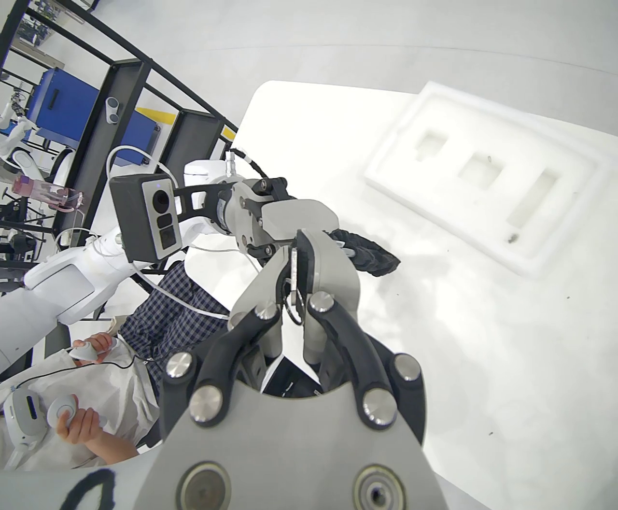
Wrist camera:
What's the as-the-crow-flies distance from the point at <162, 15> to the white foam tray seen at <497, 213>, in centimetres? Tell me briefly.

403cm or so.

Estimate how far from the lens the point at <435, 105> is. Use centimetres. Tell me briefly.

39cm.

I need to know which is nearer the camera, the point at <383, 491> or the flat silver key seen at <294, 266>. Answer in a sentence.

The point at <383, 491> is nearer.

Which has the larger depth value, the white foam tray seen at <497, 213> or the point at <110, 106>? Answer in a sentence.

My answer is the point at <110, 106>.

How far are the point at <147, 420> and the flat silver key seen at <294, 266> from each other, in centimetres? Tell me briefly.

Roughly 89cm in a straight line.

